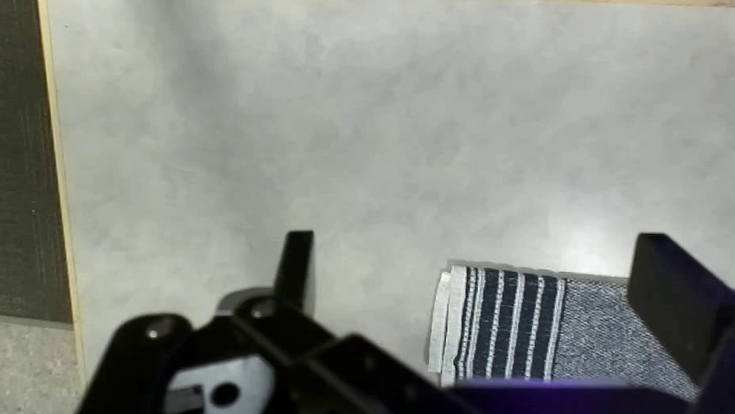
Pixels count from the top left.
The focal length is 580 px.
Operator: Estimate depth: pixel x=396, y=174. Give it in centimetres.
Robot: 57.7 cm.
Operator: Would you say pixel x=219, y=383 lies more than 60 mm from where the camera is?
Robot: Yes.
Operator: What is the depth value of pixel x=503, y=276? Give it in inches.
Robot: 22.9 in.
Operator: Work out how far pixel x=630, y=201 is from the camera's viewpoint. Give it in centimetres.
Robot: 55.7 cm.
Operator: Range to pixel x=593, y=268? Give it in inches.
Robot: 22.9 in.
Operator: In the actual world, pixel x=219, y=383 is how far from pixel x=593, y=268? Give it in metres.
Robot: 0.532 m.
